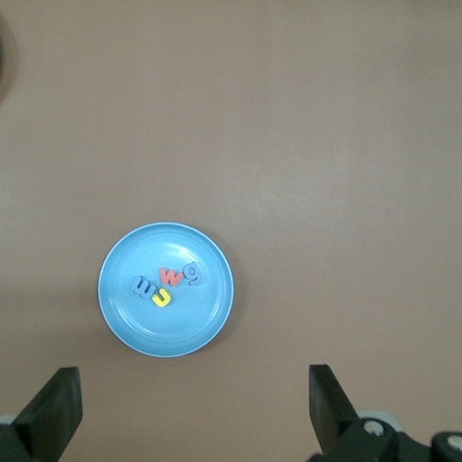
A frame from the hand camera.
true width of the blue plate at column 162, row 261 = 196 mm
